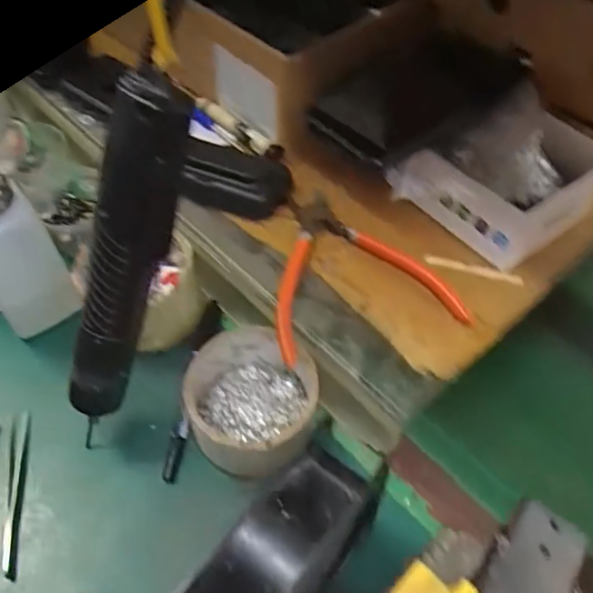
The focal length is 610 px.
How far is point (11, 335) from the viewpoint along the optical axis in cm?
45.9

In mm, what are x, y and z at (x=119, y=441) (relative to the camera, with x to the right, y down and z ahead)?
(-118, 97, 410)

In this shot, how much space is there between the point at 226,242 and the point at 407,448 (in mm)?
190

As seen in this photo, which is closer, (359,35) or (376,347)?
(376,347)

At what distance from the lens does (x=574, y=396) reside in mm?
445

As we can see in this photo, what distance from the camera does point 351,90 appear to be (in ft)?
1.848

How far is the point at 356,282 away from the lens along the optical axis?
1.385ft

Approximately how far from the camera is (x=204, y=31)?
437 mm

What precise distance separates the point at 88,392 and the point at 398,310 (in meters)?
0.199

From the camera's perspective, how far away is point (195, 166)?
0.447m

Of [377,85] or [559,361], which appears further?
[377,85]

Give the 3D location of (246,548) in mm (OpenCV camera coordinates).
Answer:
(-21, 107, 260)

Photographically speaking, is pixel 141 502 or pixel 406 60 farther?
pixel 406 60

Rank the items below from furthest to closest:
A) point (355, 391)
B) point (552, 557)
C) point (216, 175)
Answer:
point (216, 175), point (355, 391), point (552, 557)

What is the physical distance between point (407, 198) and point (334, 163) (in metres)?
0.073

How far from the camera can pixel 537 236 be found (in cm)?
41.6

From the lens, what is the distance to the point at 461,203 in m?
0.414

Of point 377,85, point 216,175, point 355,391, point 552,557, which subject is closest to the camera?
point 552,557

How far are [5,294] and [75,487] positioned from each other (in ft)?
0.462

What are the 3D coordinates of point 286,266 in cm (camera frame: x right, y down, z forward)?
(-0.7, -2.0, 41.9)

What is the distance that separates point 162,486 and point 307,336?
0.441 feet

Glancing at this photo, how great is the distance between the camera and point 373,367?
37.9 centimetres

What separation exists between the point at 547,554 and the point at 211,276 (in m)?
0.291
